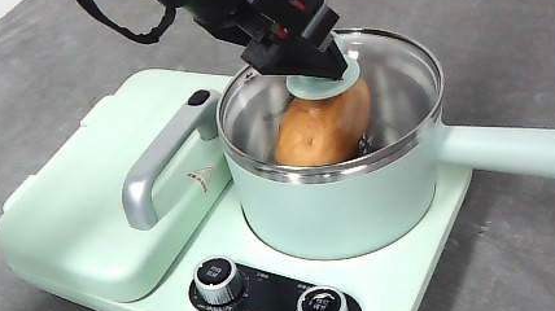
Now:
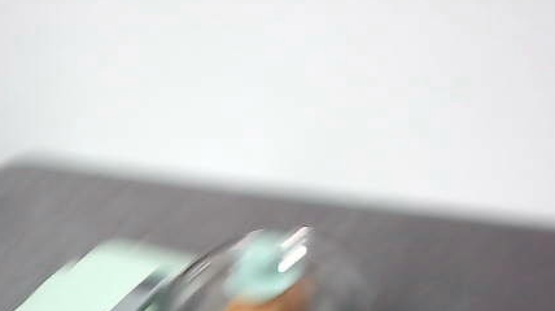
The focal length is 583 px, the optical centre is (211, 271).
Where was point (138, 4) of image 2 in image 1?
out of view
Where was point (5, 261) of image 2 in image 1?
[46, 98]
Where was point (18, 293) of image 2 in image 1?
[64, 130]
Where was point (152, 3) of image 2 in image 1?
out of view
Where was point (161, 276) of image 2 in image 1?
[205, 96]
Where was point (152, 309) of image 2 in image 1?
[202, 128]
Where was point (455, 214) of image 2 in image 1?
out of view
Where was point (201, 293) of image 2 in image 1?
[251, 107]
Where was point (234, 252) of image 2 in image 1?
hidden
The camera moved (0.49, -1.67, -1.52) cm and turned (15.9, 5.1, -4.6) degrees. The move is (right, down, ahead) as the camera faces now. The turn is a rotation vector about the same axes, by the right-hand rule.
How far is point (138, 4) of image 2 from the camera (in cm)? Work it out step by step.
In image 1: out of view, so can't triangulate
Estimated depth ~ 83.7 cm
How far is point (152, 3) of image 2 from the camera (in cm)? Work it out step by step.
In image 1: out of view, so can't triangulate
Estimated depth ~ 82.4 cm
